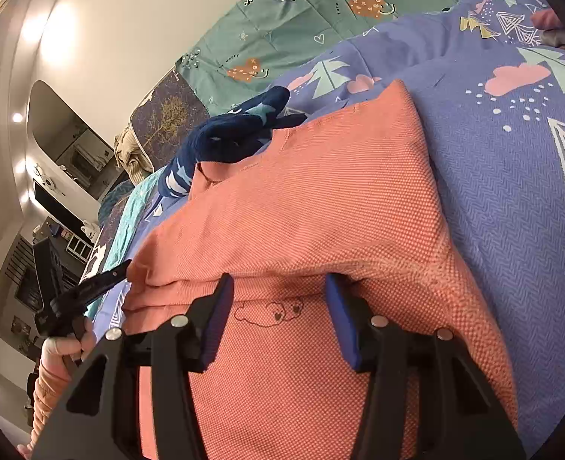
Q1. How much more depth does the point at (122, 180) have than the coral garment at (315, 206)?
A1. 247cm.

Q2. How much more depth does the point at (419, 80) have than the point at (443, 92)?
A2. 3cm.

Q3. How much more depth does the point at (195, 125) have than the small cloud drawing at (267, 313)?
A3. 87cm.

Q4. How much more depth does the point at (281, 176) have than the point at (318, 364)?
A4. 9cm.

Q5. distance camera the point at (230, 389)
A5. 11cm.

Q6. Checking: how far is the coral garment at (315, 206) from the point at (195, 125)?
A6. 109cm.

